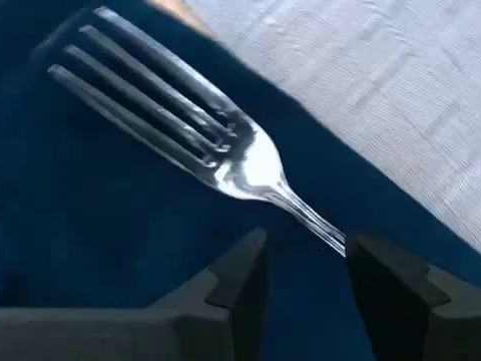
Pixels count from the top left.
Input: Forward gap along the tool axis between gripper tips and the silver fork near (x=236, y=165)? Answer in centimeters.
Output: 1.6 centimeters
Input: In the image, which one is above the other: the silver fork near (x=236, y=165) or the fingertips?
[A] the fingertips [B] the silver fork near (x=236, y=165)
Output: B
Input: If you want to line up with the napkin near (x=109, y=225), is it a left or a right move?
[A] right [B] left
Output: B
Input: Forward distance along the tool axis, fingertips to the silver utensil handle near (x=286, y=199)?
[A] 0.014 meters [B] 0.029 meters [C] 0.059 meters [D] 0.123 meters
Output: A
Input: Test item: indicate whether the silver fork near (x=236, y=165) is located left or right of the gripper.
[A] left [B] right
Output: A
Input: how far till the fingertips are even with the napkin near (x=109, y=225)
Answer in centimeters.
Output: 0.5 centimeters
